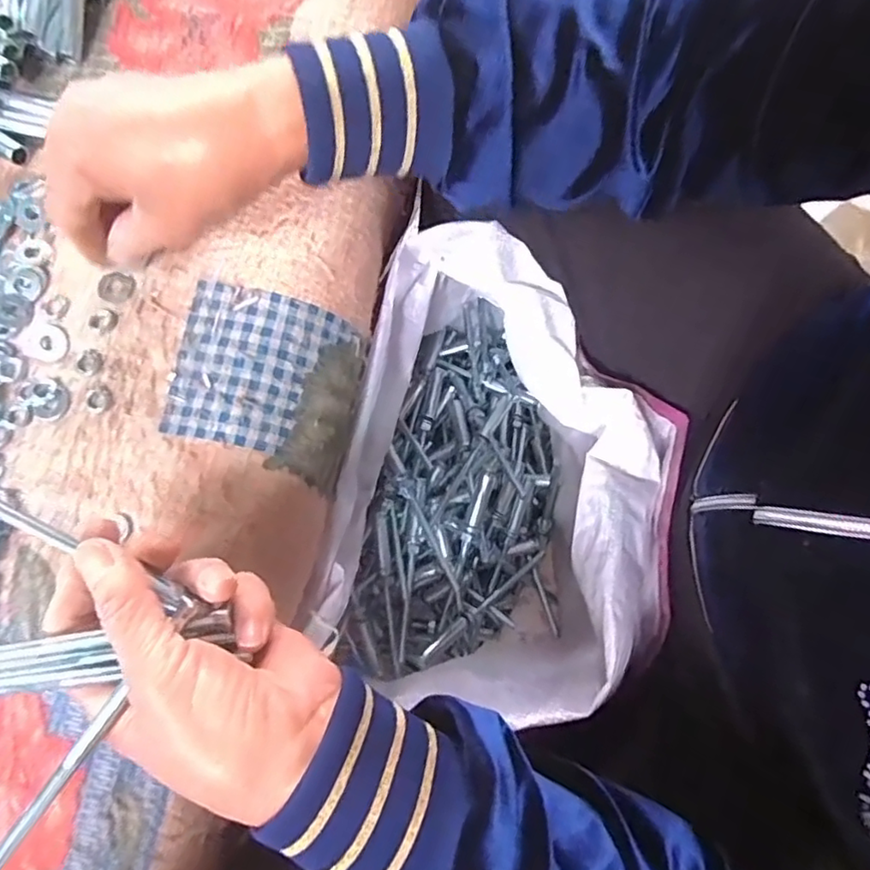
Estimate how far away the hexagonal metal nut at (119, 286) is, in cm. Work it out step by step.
Opposite edges: (97, 288), (135, 288)
Real size ≈ 2.1 cm
Size in the image = 135 - 97 = 38 px
Focal length ≈ 600 px
Depth = focal length * real size / size in the image = 600 * 2.1 / 38 = 33.2 cm
